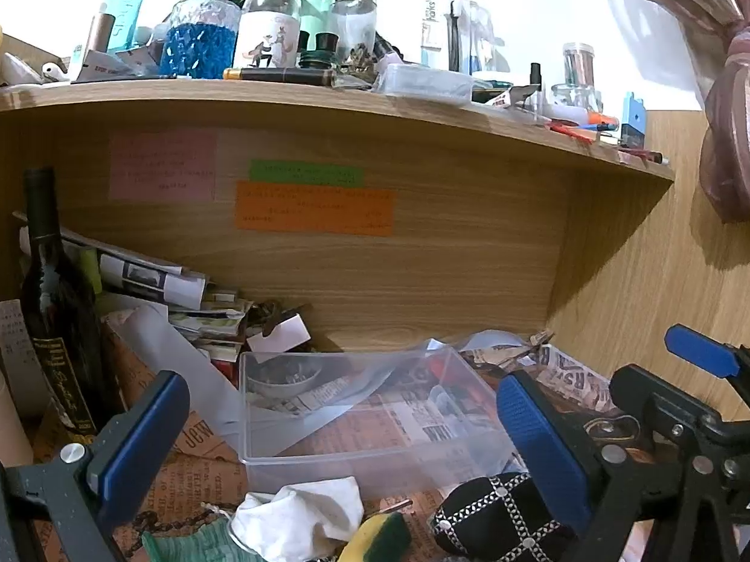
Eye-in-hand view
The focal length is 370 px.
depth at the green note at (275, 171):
450 mm
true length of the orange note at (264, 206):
207 mm
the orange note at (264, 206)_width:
61 mm
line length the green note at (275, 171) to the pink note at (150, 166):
163 mm
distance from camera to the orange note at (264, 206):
460 mm
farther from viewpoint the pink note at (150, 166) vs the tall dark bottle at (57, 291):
the pink note
